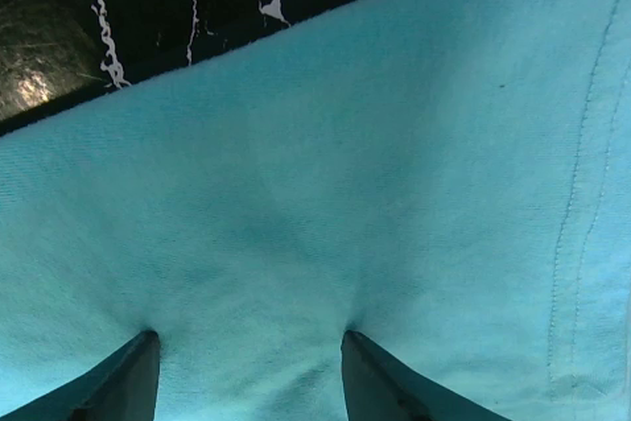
How far off are the gripper fingertips from the turquoise cloth at x=417, y=169? A rough figure will do.
=> about 3 inches
